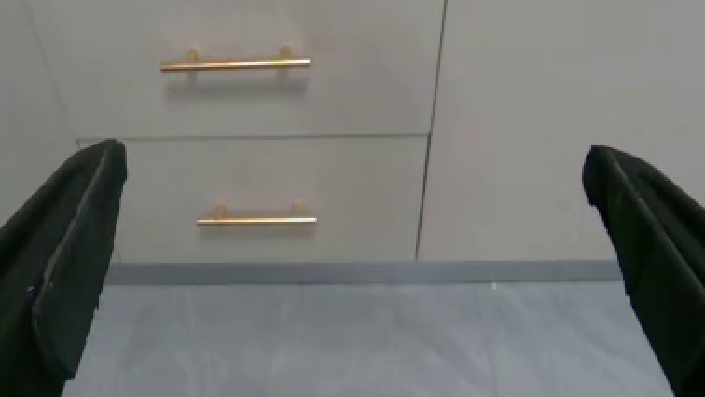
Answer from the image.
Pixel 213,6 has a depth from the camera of 61.3 cm.
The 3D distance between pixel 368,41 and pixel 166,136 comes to 27.5 cm.
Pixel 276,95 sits 70.2 cm from the camera.
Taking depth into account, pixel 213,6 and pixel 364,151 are 26.5 cm apart.
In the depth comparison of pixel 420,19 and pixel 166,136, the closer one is pixel 420,19.
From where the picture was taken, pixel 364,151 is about 77.7 cm away.
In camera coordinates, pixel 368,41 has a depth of 65.7 cm.
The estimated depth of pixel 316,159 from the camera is 78.3 cm.
